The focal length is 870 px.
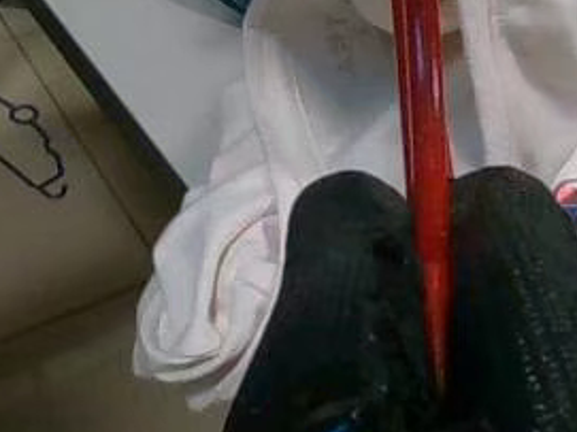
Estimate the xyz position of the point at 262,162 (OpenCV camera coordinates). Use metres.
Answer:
(-0.008, -0.018, 0.283)

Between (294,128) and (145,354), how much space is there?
3.20 inches

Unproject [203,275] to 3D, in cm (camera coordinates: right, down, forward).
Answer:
(-2.4, 1.6, 25.5)

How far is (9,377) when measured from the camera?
3.393 ft

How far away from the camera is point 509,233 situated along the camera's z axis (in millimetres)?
74

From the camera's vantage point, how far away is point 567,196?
0.271m

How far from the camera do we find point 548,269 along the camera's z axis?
2.75 inches

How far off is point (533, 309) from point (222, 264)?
19.1 cm

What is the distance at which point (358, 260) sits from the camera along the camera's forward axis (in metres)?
0.074

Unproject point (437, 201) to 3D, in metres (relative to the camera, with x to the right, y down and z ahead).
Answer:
(0.015, -0.002, 0.084)

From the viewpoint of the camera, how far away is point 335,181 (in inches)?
3.52

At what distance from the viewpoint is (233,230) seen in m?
0.259

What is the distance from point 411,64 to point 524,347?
0.135ft

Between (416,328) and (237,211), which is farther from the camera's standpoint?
(237,211)

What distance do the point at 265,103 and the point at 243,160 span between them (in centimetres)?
3.2

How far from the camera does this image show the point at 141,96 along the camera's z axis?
0.344 metres

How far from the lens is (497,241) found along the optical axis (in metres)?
0.074

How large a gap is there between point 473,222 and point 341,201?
14 mm

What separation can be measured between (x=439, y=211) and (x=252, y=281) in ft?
0.555
